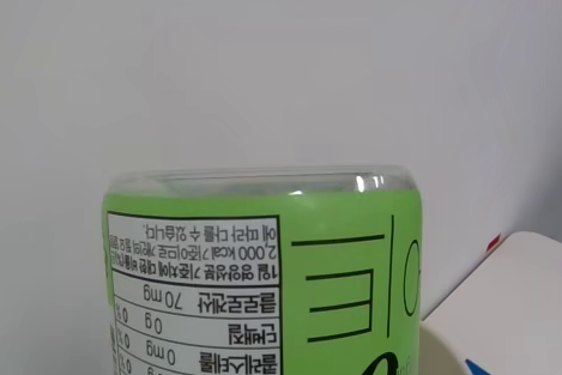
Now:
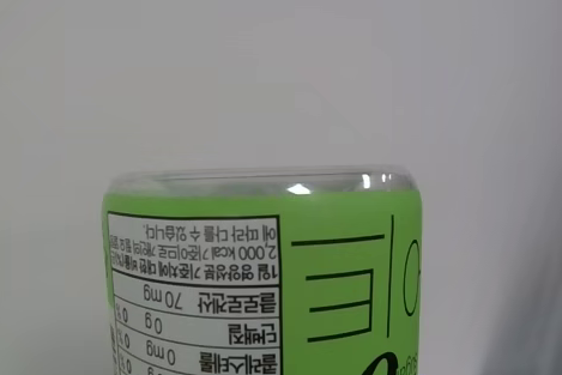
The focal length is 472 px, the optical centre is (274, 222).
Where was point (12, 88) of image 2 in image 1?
out of view
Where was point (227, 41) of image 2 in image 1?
out of view
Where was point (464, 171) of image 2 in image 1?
[525, 39]
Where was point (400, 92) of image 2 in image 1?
out of view
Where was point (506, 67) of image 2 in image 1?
out of view
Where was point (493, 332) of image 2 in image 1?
[528, 187]
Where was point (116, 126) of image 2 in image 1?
out of view
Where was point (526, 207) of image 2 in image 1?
out of view
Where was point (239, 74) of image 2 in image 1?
out of view
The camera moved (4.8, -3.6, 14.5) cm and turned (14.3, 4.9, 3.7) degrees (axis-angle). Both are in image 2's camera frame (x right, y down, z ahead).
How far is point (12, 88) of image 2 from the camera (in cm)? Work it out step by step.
Same point in image 1: out of view, so can't triangulate
Estimated depth ~ 15.8 cm
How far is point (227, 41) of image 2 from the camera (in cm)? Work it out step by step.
Same point in image 1: out of view, so can't triangulate
Estimated depth ~ 21.4 cm
